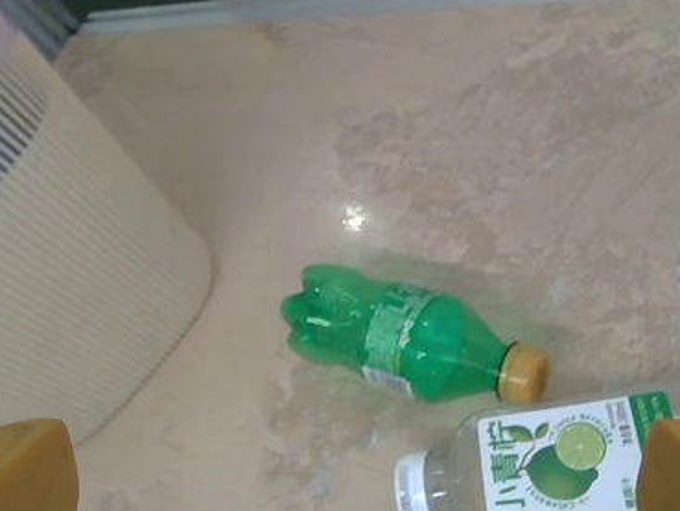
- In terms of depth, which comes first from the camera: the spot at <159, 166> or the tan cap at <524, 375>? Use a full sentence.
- Between the spot at <159, 166> and the tan cap at <524, 375>, the one closer to the camera is the tan cap at <524, 375>.
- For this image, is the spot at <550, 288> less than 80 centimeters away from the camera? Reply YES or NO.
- YES.
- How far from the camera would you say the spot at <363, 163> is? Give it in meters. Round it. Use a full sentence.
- From where the picture was taken, the spot at <363, 163> is about 0.56 meters away.
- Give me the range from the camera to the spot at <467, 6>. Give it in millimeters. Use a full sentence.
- From the viewpoint of this photo, the spot at <467, 6> is 604 millimeters away.
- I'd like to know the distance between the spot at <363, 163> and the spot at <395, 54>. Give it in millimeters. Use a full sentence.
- From the spot at <363, 163> to the spot at <395, 54> it is 116 millimeters.
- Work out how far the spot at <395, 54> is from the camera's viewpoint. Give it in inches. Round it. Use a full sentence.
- Seen from the camera, the spot at <395, 54> lies at a depth of 24 inches.
